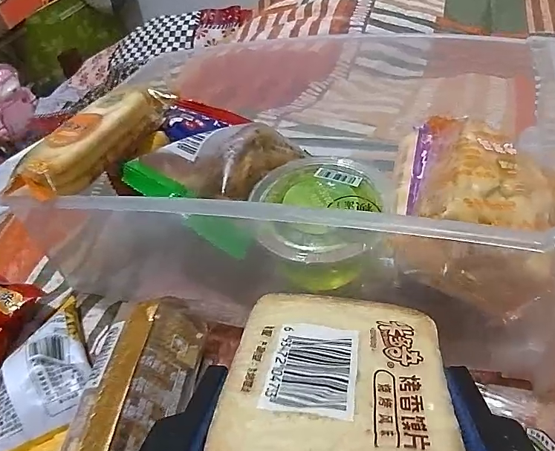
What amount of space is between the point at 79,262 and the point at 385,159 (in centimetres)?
17.8

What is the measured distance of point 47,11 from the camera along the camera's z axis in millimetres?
1325

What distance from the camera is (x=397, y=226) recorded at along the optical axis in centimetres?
11.8

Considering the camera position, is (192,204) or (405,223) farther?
(192,204)

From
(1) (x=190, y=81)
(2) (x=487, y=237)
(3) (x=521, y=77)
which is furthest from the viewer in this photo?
(1) (x=190, y=81)

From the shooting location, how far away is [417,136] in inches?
8.89

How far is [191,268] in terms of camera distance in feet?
0.57

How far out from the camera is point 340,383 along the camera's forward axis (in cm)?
10.2

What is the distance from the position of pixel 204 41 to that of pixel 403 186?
2.938 ft

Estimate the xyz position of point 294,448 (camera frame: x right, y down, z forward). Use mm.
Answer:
(3, 45, 85)

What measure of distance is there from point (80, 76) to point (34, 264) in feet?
3.26

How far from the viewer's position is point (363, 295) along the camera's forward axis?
0.475 feet

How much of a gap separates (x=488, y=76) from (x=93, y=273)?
0.747 feet

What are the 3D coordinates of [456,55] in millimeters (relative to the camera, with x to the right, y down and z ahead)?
(93, -93, 221)

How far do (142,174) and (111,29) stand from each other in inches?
65.35

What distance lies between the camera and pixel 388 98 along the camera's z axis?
263 millimetres

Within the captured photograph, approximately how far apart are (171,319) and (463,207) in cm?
11.3

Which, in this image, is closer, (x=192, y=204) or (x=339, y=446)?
(x=339, y=446)

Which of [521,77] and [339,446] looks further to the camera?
[521,77]

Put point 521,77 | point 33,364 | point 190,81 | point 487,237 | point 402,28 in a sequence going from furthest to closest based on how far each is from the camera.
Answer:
point 402,28, point 190,81, point 521,77, point 33,364, point 487,237

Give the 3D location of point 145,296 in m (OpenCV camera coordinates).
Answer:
(-0.063, 0.032, 0.209)

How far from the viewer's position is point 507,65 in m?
0.21

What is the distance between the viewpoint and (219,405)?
0.10 m
